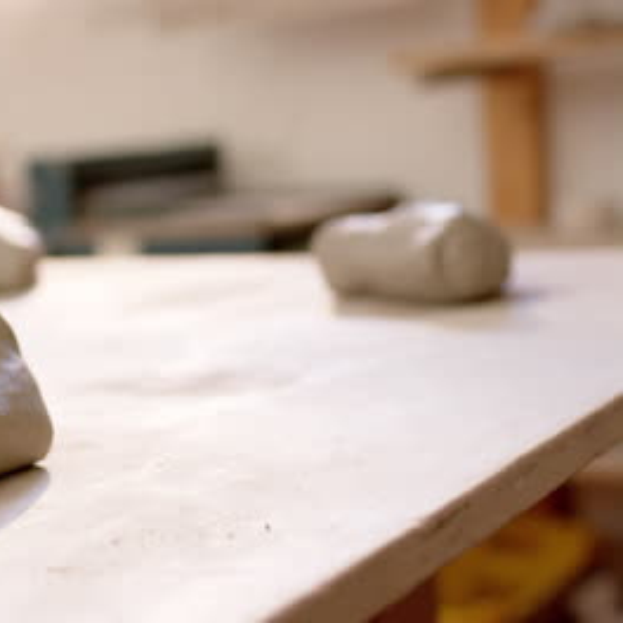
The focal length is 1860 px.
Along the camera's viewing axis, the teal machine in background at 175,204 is 3.4 m out.
